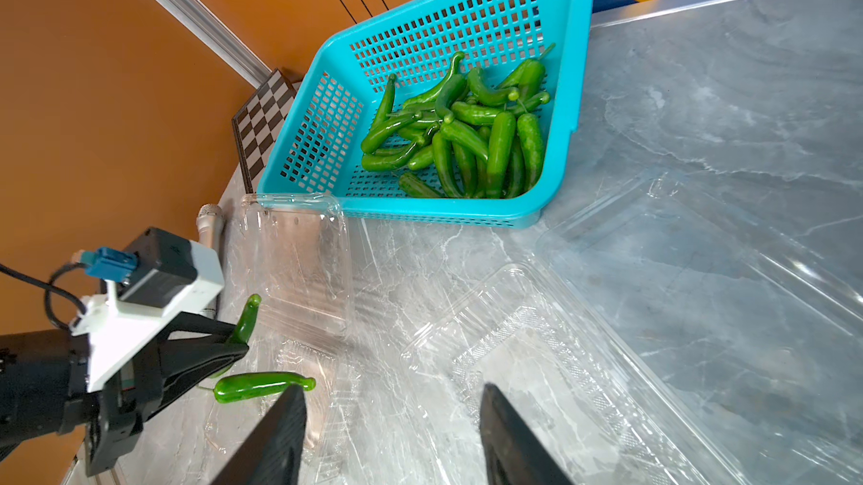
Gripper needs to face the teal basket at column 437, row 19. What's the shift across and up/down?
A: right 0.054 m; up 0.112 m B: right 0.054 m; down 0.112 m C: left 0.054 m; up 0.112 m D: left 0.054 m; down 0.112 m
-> A: right 0.054 m; up 0.112 m
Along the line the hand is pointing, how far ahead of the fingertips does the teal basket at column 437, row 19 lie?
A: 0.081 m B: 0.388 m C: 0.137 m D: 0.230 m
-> B: 0.388 m
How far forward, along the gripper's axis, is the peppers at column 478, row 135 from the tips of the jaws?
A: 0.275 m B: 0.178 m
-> A: 0.275 m
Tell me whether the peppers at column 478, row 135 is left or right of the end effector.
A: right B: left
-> A: right
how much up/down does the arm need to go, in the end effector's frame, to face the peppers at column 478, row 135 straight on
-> up 0.008 m
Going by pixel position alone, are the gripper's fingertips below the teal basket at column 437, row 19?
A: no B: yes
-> B: yes
